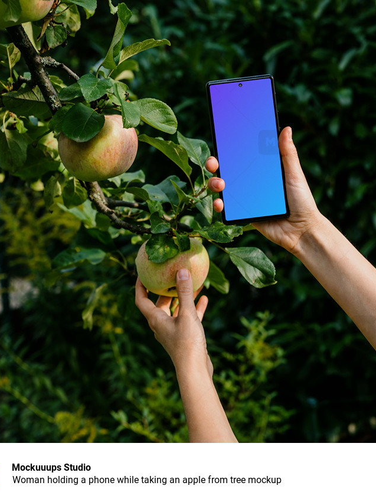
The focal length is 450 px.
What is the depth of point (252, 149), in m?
0.741
